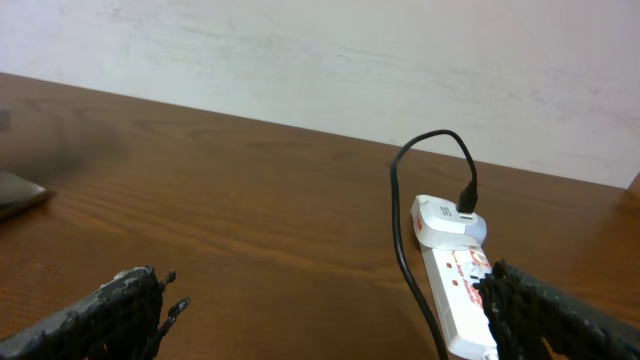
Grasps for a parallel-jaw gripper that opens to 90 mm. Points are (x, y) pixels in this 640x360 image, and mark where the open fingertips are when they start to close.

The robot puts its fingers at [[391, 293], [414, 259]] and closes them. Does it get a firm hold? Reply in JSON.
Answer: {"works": true}

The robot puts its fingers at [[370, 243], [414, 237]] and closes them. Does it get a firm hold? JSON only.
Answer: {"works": false, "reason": "blocked"}

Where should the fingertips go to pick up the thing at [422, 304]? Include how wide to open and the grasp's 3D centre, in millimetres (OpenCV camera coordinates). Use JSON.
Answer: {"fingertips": [[379, 230], [404, 233]], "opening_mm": 30, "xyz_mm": [87, 62, 377]}

